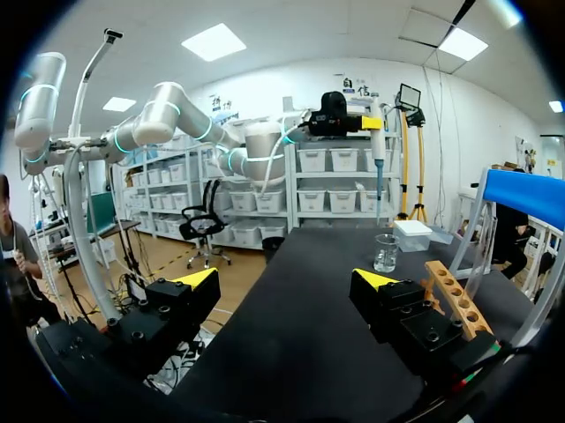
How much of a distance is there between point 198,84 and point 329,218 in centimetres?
305.1

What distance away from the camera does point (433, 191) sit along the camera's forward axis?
1948 millimetres

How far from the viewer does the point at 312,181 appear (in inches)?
87.71

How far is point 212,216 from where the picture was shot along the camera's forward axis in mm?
1762

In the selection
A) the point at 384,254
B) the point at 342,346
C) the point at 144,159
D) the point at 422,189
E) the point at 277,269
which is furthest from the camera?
the point at 144,159

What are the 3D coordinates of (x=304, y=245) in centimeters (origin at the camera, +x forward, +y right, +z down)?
(61.6, 6.1, 13.2)

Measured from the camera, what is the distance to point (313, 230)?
756mm

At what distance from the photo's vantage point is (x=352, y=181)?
6.847ft

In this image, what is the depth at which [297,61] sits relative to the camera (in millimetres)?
2085

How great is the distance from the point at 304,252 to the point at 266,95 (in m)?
2.453

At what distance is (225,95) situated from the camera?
243.9 centimetres

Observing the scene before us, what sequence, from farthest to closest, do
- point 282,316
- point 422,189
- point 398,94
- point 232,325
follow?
point 422,189, point 398,94, point 282,316, point 232,325

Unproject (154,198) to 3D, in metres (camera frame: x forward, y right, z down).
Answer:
(2.557, -2.189, -0.123)

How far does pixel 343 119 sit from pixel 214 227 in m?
1.711

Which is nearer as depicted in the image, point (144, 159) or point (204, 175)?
point (204, 175)

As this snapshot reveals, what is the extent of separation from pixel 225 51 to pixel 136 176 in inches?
106.94

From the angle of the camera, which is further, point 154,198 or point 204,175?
point 154,198

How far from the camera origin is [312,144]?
220.6cm

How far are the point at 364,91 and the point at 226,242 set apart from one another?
2.703 m

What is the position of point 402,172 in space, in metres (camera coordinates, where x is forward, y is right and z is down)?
(1.581, 1.158, -0.338)

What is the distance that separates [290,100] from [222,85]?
1.508 metres

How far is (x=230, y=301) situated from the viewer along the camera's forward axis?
1333 millimetres

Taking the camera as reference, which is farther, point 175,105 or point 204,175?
point 204,175
